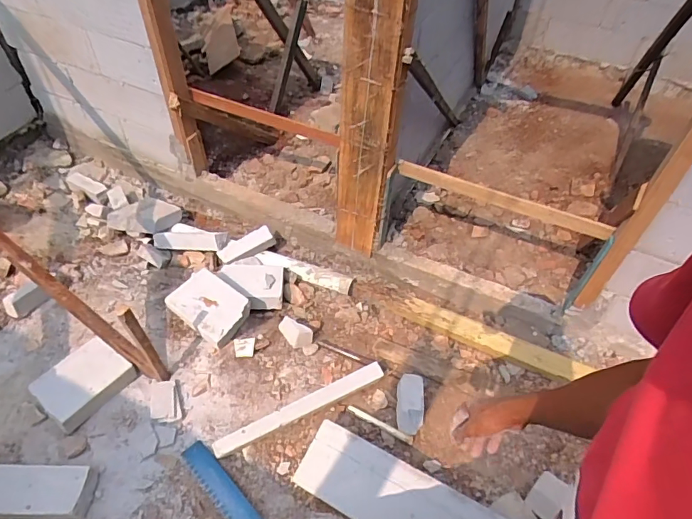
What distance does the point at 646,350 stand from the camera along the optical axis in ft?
5.40

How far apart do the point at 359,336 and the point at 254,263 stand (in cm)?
57.9

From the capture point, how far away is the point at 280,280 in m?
1.91

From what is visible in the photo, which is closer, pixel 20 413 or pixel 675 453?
pixel 675 453

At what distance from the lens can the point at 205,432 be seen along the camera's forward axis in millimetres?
1483

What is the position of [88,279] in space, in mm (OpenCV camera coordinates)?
(-1067, 84, 1921)

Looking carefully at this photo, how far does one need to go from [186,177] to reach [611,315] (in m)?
1.95

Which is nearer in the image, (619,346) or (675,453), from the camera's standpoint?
(675,453)

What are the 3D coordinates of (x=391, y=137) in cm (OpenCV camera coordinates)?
(15.3, -40.8, 154.9)

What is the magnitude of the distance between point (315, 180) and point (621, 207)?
4.499 ft

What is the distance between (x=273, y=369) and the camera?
1.66 meters

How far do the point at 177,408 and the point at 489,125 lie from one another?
7.182ft

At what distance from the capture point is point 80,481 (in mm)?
1285

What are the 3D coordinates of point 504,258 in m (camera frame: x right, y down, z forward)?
(0.699, -0.005, 2.044)

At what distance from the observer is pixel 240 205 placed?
2232mm

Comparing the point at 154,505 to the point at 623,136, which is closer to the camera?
the point at 154,505

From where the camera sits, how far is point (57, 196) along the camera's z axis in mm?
2286

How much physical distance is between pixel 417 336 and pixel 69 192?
1.83 m

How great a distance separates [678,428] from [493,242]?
1.93 meters

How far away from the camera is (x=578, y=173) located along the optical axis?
2322mm

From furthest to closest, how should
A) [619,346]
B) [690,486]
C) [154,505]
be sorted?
[619,346] → [154,505] → [690,486]

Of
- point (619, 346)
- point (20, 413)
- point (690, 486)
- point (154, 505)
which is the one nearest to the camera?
point (690, 486)

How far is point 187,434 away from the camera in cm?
146.7
